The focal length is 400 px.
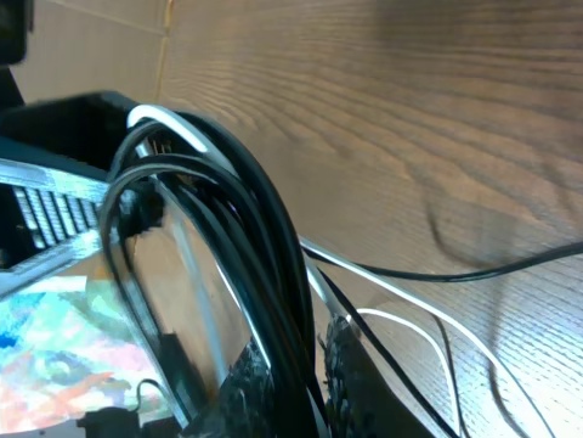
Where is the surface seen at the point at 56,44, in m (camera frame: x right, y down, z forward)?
(-0.464, -0.345, 0.775)

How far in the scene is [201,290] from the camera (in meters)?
0.607

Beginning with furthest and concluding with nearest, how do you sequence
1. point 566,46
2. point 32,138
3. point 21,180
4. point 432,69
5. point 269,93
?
point 269,93 > point 432,69 > point 566,46 > point 32,138 > point 21,180

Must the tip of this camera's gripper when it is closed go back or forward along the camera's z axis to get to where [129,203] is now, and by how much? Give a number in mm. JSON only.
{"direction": "forward", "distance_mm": 39}

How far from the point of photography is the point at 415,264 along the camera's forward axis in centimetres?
27.4

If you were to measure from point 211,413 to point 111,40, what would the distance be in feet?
3.053

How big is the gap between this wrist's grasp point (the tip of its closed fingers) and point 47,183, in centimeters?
10.8

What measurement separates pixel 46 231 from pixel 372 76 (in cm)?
26.3

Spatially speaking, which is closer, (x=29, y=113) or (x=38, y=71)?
(x=29, y=113)

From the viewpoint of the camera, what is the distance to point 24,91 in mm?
776

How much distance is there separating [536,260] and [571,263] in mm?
17

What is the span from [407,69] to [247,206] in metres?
0.247

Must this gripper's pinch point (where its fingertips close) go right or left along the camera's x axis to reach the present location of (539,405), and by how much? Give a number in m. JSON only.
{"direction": "right", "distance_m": 0.129}

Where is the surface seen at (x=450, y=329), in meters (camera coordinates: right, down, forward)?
(0.101, 0.070, 0.249)

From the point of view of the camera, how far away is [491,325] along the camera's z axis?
0.227 metres

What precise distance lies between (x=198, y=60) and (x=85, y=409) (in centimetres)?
98.2

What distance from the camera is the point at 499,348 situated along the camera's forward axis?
0.222m

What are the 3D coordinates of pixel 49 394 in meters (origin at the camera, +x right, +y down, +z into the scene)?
(-0.626, 0.454, 1.017)

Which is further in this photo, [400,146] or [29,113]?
[400,146]

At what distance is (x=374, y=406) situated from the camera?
0.060 meters

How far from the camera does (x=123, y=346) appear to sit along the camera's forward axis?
1.079 metres

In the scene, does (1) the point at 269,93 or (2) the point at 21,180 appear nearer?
(2) the point at 21,180

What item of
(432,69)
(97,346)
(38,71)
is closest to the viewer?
(432,69)

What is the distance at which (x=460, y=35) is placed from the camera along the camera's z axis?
25.4cm

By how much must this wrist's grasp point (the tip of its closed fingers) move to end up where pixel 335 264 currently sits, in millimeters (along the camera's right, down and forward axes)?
(38, 5, 251)

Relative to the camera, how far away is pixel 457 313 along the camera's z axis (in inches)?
9.67

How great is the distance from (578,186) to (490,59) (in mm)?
94
